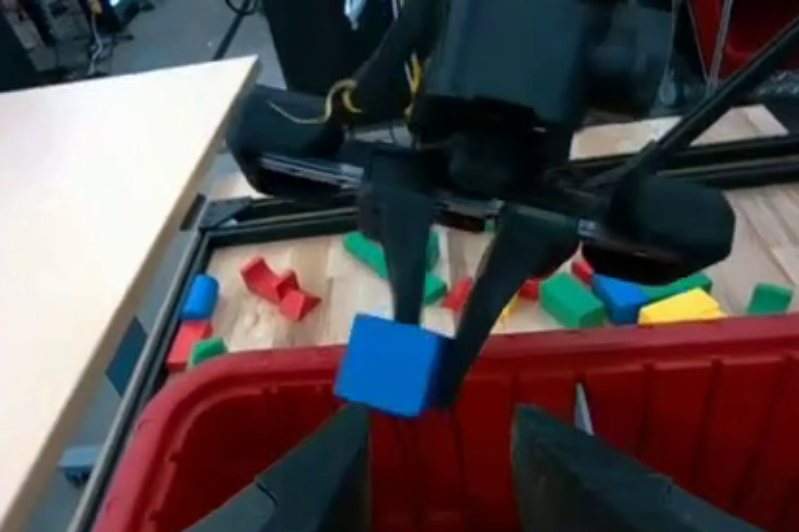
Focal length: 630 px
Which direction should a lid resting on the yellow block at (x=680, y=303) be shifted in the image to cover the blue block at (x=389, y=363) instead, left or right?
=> Left
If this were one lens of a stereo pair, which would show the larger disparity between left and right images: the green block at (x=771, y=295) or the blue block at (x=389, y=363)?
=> The blue block
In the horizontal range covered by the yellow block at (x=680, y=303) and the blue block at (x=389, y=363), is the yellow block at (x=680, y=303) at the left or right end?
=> Right
